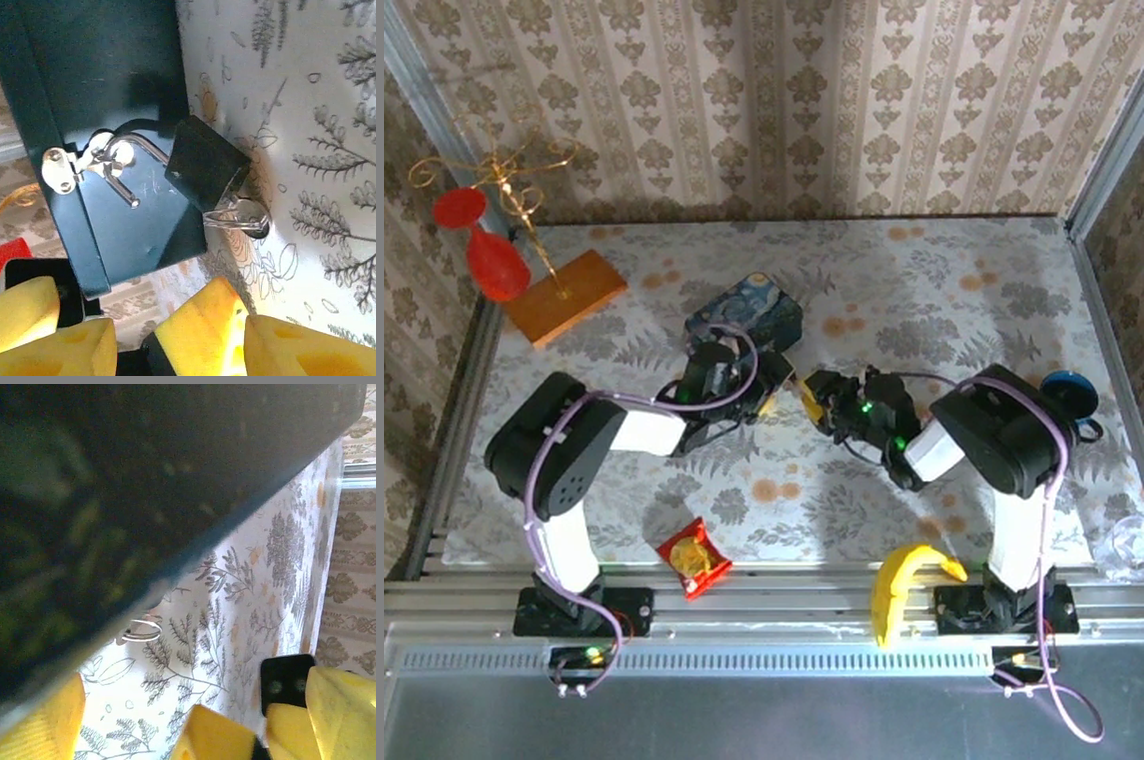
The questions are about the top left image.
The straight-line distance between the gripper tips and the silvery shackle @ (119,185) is 8.9 cm.
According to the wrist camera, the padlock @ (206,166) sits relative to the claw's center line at 2.6 cm up.
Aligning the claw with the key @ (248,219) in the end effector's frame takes 2.6 cm to the right and 0.8 cm up.
